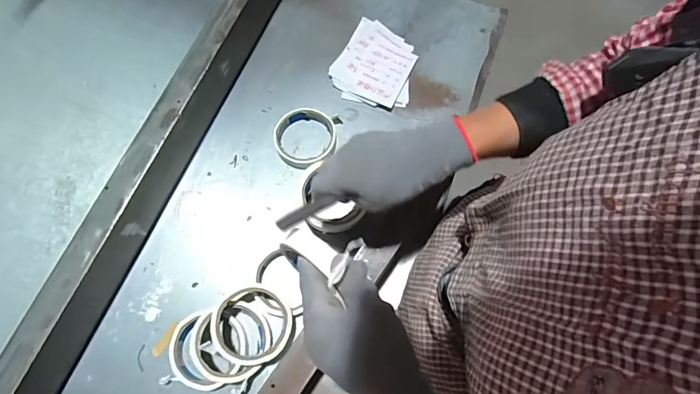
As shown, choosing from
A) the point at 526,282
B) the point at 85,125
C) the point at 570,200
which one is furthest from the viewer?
the point at 85,125

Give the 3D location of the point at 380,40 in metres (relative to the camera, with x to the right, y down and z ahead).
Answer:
(0.048, -0.245, 0.635)

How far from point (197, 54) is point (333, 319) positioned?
1.383 ft

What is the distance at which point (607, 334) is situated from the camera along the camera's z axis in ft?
0.642

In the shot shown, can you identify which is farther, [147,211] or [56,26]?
[56,26]

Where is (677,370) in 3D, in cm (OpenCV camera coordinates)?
(13.1, 6.9, 16.3)

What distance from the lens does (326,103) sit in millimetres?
621

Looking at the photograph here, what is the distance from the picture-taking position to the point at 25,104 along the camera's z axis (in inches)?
23.96

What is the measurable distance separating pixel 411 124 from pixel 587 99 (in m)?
0.291

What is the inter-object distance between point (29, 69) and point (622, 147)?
78.2 cm

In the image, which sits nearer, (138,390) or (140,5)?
(138,390)

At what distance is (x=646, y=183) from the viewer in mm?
197

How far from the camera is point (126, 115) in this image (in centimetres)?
61.3

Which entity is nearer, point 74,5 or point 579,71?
point 579,71

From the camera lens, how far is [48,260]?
0.546 meters

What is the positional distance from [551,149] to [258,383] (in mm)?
429

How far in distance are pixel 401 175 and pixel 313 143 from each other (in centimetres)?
27.5

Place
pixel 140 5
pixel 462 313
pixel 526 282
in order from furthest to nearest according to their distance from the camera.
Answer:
pixel 140 5, pixel 462 313, pixel 526 282

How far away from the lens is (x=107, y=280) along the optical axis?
517 millimetres

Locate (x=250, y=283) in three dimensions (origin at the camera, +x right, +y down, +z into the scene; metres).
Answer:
(-0.133, 0.116, 0.542)

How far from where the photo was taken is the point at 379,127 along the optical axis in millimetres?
611

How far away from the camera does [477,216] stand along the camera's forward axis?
362 millimetres

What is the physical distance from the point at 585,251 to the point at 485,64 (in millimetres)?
507
